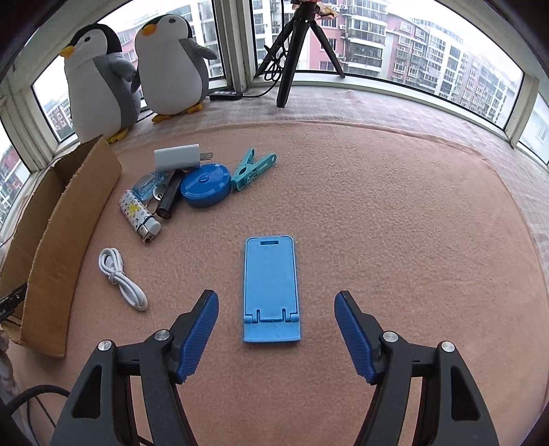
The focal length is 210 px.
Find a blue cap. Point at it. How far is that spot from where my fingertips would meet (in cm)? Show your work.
Where the fingertips would meet: at (277, 296), depth ≈ 12.9 cm
Blue cap: at (206, 185), depth ≈ 18.4 cm
Ahead = object depth - fingertip depth = 18.4 - 12.9 = 5.5 cm
Right of the fingertips ≈ -6.4 cm
Down from the fingertips ≈ -8.5 cm
Total distance = sqrt(ahead^2 + right^2 + down^2) = sqrt(5.5^2 + (-6.4)^2 + (-8.5)^2) = 12.0 cm
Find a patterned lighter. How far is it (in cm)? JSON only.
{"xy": [143, 223], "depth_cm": 16.8}
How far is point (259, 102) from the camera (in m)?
0.307
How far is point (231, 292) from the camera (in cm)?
14.5
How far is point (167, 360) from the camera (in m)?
0.061
